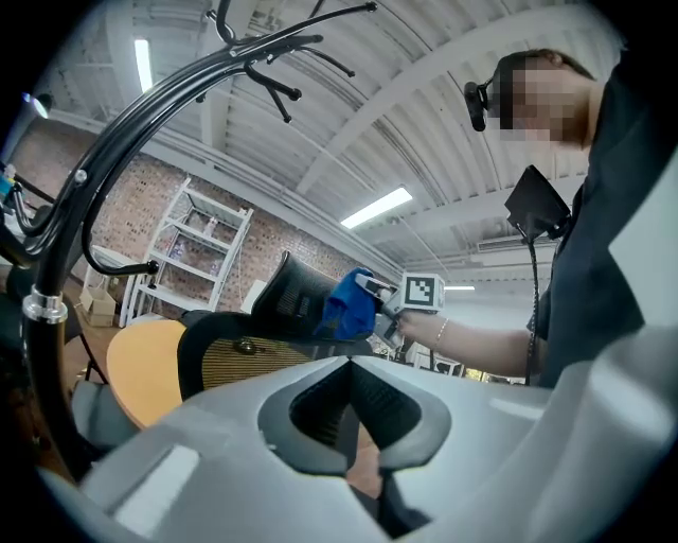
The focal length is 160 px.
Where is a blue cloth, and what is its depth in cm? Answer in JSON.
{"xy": [350, 304], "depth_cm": 35.6}
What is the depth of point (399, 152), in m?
1.487
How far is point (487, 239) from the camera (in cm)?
214.9
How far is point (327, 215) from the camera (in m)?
2.715
